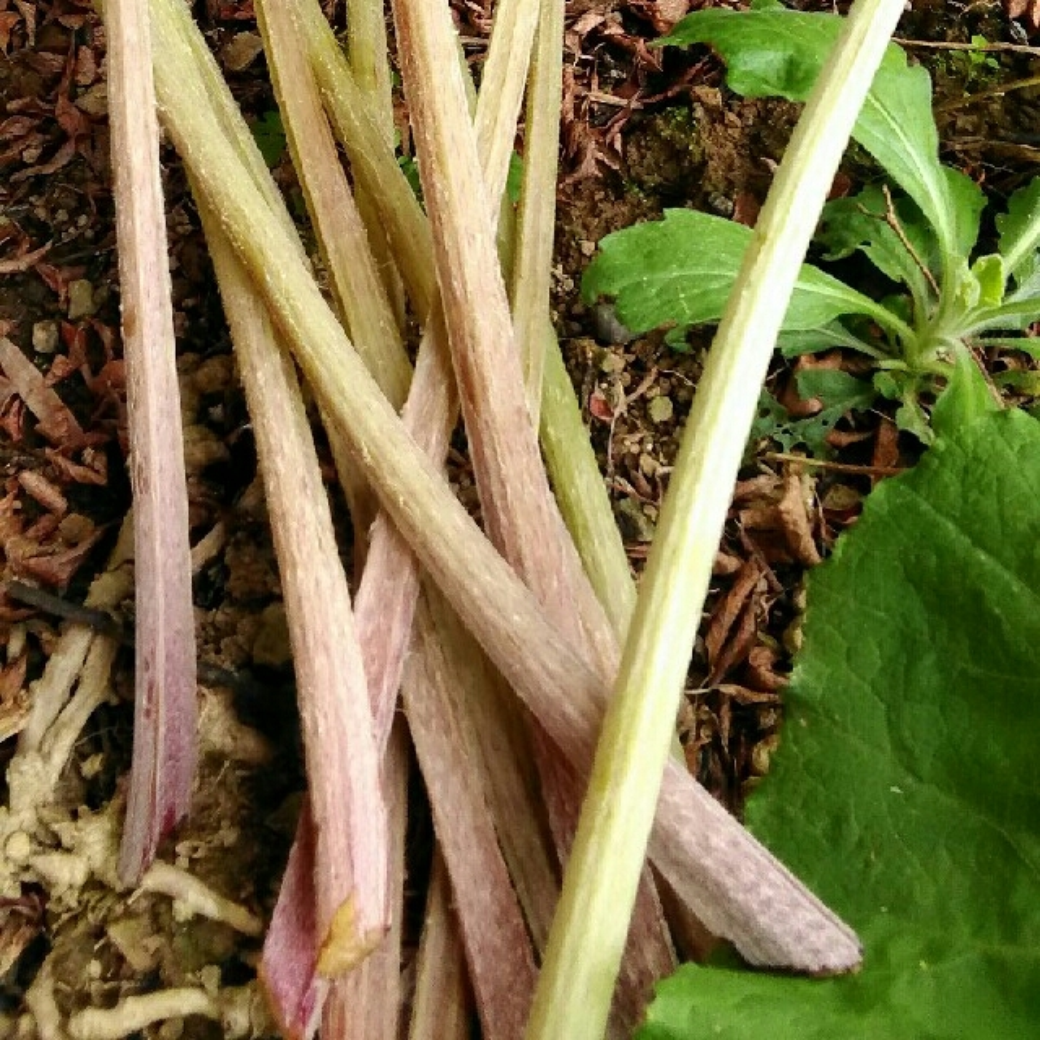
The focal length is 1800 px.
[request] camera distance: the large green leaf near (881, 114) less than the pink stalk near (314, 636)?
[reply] no
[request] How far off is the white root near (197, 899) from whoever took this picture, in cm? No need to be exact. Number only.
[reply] 53
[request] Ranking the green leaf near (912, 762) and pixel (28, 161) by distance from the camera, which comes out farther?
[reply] pixel (28, 161)
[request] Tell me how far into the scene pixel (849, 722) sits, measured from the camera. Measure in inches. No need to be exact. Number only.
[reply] 20
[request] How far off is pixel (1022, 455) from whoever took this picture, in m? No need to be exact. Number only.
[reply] 0.51
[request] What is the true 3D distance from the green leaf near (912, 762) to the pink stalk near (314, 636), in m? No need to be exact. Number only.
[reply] 0.17
